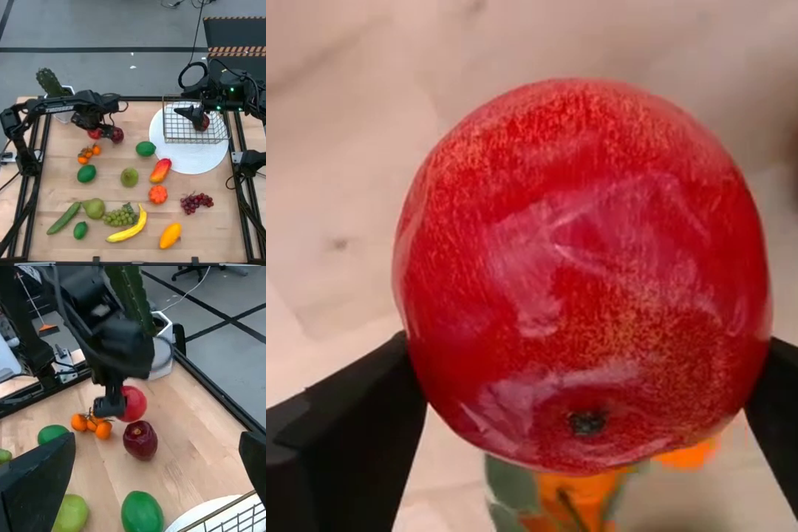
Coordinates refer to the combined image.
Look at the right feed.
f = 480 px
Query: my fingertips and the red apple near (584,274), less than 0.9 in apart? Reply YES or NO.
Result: NO
